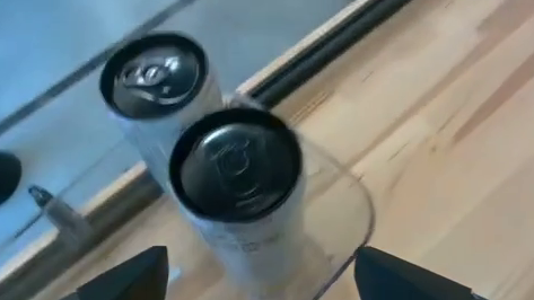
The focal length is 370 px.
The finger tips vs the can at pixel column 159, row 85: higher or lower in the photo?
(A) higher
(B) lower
(B)
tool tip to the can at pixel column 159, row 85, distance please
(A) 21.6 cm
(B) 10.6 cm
(B)
